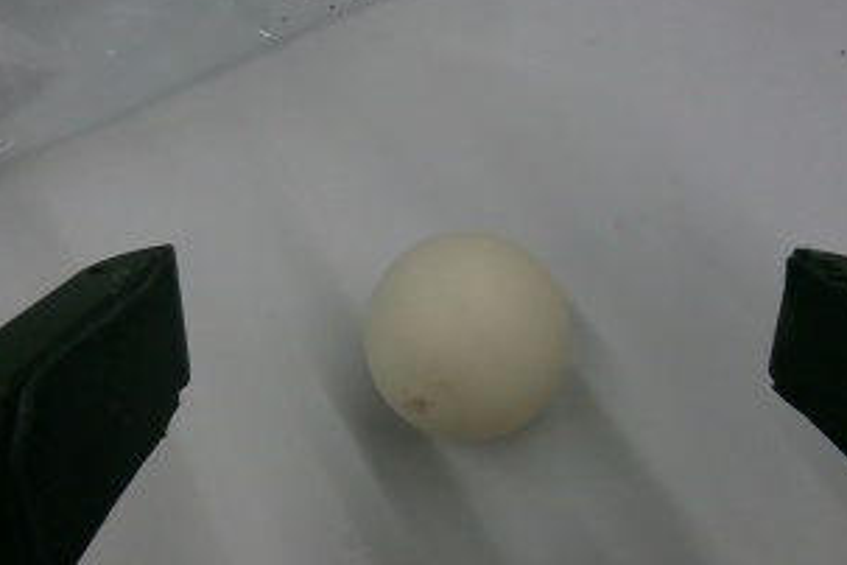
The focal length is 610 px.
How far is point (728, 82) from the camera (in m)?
0.173
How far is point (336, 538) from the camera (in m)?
0.120
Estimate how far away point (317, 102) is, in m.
0.173
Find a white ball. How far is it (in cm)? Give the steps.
Pixel: (465, 320)
Opposite edges: (443, 435), (492, 237)
Apparent size = √((492 − 443)² + (435 − 237)²) = 204 px
Physical size ≈ 3.7 cm
Distance from the camera = focal length × physical size / apparent size = 610 × 3.7 / 204 = 11.1 cm
